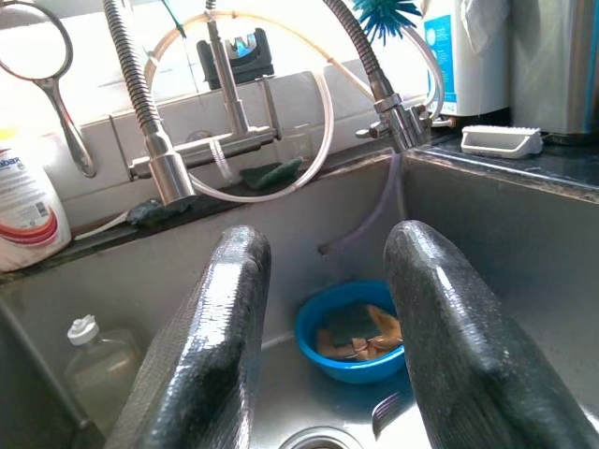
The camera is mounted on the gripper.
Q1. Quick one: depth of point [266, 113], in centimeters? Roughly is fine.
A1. Roughly 47 cm from the viewpoint.

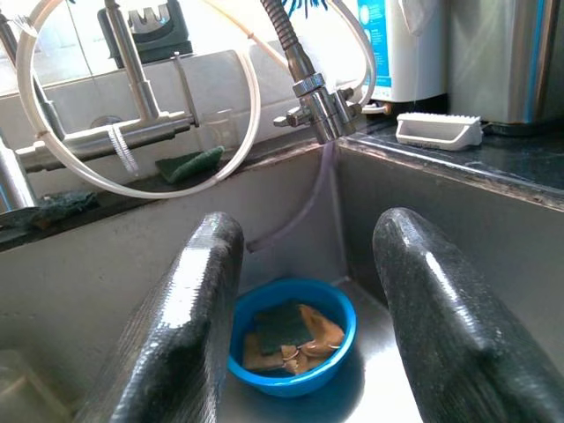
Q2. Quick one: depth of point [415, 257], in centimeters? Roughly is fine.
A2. Roughly 8 cm from the viewpoint.

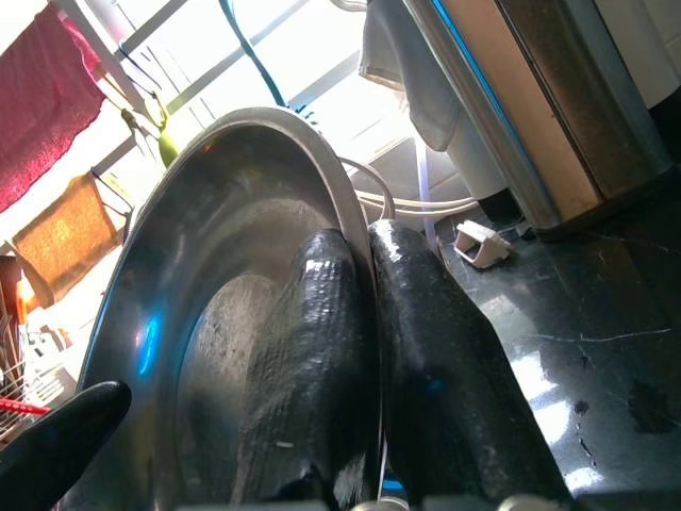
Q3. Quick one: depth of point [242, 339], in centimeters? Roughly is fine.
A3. Roughly 18 cm from the viewpoint.

